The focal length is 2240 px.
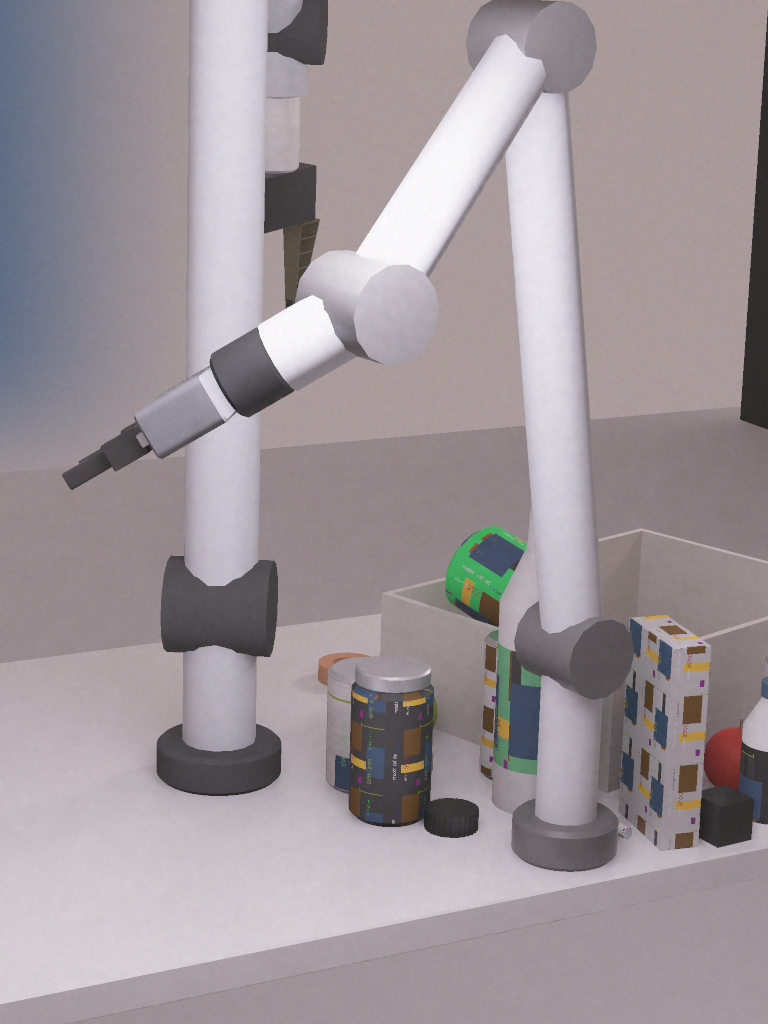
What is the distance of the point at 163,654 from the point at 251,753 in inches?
15.81

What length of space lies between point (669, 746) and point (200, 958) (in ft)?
1.48

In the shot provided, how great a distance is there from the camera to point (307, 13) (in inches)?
83.36

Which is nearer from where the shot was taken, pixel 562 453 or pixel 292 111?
pixel 562 453

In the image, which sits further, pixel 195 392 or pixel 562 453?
pixel 562 453

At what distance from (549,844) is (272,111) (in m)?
0.77

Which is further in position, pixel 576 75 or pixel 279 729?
pixel 279 729

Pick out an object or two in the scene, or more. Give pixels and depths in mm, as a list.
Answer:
- box (664, 732): 1887 mm
- block (725, 816): 1915 mm

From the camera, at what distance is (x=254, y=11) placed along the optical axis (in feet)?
6.16

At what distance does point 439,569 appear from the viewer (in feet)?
18.89

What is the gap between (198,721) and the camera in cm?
201.1

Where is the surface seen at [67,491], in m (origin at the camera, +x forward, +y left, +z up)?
(6.449, 0.912, 0.059)

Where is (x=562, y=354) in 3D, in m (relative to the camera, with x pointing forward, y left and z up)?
(1.747, -0.139, 0.123)

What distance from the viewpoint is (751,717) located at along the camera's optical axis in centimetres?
193.3

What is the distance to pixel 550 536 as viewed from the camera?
179.9cm

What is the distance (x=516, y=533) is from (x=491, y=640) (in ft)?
13.47

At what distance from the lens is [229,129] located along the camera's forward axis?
1.89m

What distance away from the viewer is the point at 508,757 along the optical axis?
1971 mm
